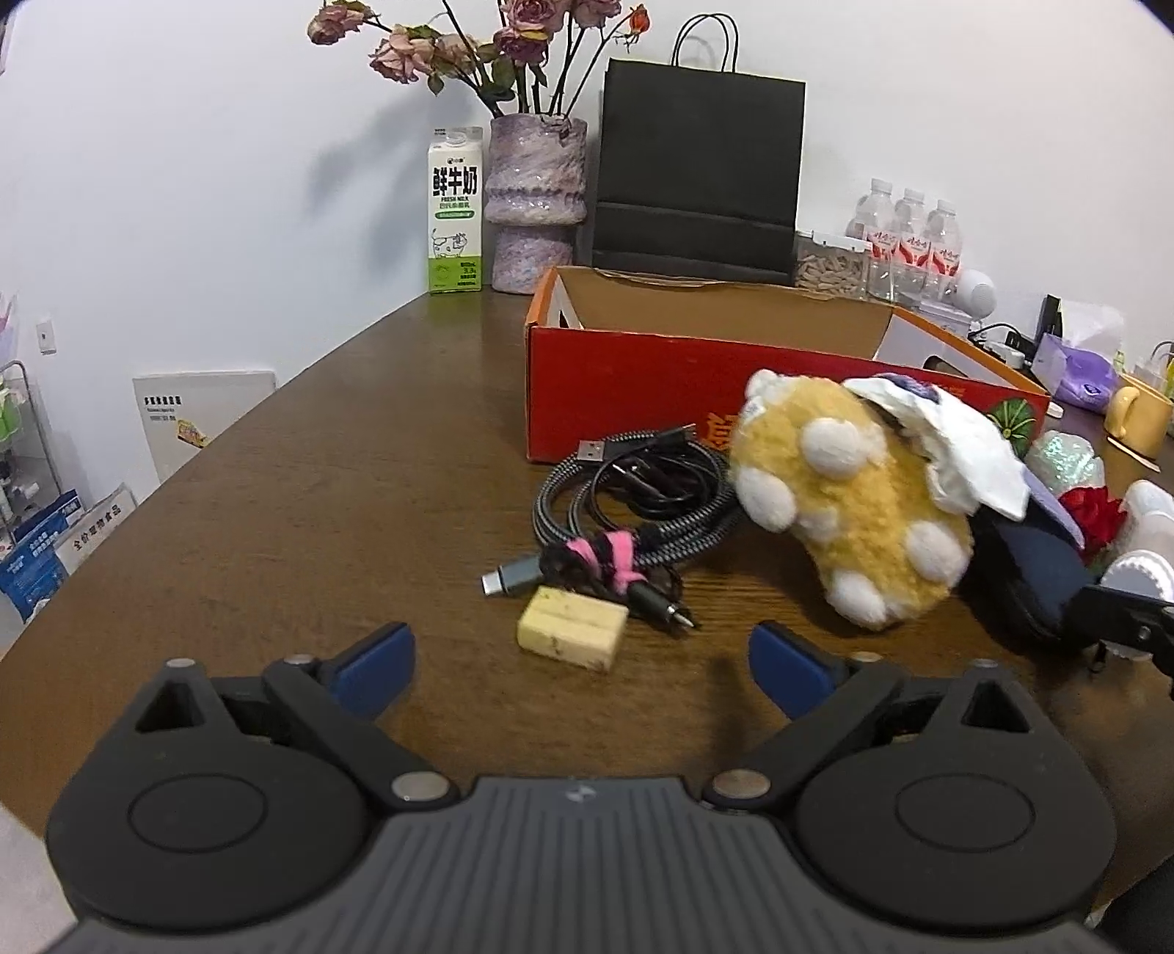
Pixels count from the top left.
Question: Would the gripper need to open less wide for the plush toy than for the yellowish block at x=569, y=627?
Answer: no

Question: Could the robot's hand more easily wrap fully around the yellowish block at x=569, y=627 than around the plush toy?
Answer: yes

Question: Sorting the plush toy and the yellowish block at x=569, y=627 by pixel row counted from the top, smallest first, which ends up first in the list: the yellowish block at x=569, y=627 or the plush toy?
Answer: the plush toy

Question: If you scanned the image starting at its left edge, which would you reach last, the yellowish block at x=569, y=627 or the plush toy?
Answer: the plush toy

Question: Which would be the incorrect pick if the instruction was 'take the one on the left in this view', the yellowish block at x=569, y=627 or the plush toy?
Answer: the plush toy

